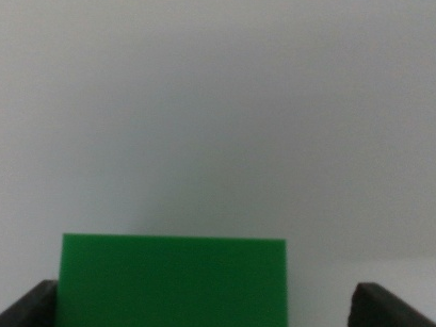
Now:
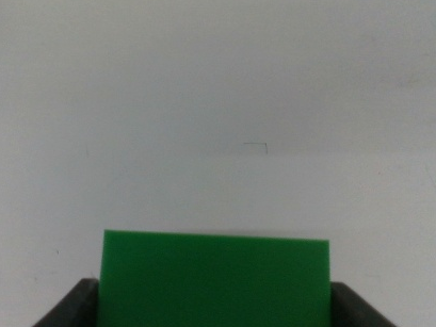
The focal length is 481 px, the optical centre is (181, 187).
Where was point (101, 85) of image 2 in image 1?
out of view
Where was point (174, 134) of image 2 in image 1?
out of view
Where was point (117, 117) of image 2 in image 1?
out of view
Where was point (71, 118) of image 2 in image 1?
out of view
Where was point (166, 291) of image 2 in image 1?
moved
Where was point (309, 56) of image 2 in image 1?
out of view
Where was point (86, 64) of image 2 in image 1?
out of view
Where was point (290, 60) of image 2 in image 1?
out of view
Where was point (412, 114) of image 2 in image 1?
out of view
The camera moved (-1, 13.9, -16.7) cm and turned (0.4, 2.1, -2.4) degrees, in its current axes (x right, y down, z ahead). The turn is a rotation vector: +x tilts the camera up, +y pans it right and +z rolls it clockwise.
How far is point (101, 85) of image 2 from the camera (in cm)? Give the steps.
In image 1: out of view, so can't triangulate
Depth ≈ 29.9 cm
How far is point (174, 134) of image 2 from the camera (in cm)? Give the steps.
In image 1: out of view, so can't triangulate
Depth ≈ 29.1 cm
